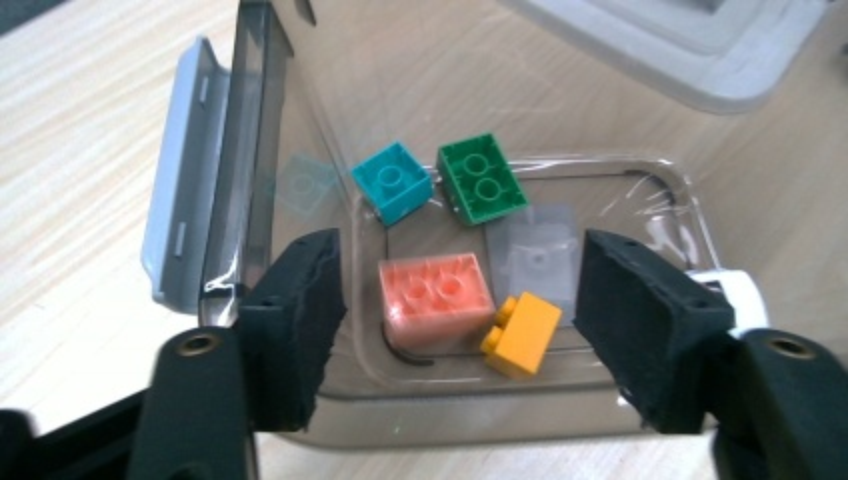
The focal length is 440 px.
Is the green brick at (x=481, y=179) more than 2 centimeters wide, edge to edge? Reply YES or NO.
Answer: YES
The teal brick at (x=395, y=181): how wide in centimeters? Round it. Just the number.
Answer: 3
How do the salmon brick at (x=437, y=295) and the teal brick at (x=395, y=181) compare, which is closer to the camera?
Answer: salmon brick
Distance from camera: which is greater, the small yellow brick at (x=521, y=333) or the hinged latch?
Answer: small yellow brick
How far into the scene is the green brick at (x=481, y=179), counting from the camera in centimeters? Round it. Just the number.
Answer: 23
